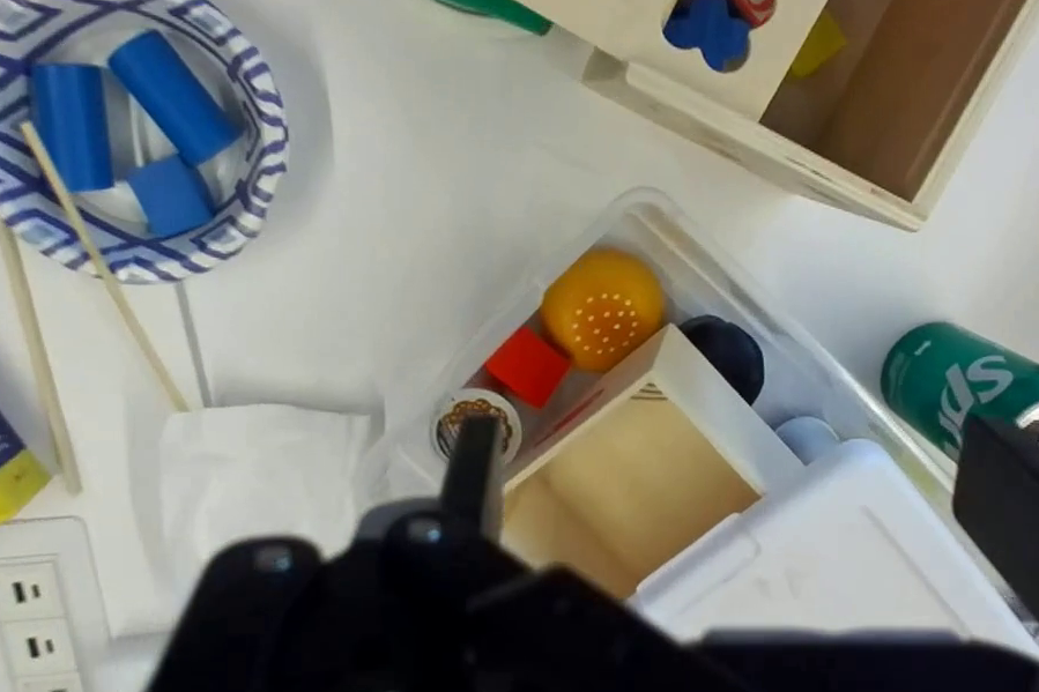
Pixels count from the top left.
gripper aperture needed for the red block seen at (527, 363), in inches? Leave out the unit.
1.4
How far does the orange bun lie from the point of view of this shot, in inches? Leave out the unit.
18.1
